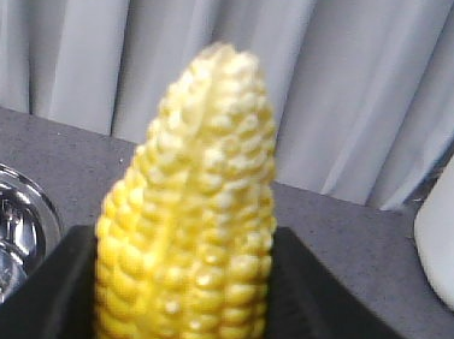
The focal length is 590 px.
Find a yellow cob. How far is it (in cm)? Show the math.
Location: (187, 224)
Endpoints: (97, 233), (271, 242)
Span in pixels = sqrt((271 - 97)**2 + (242 - 233)**2) = 174 px
True span ~ 3.2 cm
Distance = focal length * true span / span in pixels = 590 * 3.2 / 174 = 10.9 cm
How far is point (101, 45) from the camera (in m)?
0.837
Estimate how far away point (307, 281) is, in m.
0.095
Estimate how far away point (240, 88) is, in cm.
10.4
